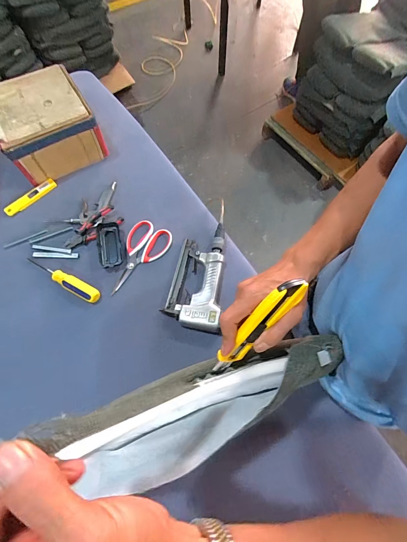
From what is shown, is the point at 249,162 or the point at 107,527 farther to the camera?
the point at 249,162

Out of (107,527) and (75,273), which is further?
(75,273)

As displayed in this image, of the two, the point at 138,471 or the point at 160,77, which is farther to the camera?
the point at 160,77

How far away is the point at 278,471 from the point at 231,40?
2394 millimetres

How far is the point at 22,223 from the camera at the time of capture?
0.68m

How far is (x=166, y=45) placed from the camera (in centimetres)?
204.4

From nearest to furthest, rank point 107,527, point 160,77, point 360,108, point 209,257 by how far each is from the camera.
point 107,527 < point 209,257 < point 360,108 < point 160,77

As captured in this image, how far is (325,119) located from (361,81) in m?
0.21

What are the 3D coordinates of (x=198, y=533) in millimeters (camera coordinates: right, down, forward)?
(-3, 170, 182)

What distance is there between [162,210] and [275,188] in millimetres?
1100

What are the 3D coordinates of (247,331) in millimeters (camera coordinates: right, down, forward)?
(52, 71, 332)

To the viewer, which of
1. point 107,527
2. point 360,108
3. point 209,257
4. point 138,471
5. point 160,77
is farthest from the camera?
point 160,77

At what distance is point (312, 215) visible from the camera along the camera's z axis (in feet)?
5.29

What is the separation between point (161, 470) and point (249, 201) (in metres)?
1.49

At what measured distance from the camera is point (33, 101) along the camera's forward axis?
0.67m

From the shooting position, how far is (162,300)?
24.59 inches

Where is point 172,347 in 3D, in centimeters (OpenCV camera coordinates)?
(-6.5, 15.9, 58.9)

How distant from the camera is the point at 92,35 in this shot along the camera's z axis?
171.5 centimetres

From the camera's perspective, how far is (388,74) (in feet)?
3.90

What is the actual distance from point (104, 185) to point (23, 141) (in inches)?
7.42

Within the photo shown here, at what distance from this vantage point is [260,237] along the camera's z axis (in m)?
1.56

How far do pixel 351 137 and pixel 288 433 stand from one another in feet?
4.79

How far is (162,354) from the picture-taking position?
23.02 inches
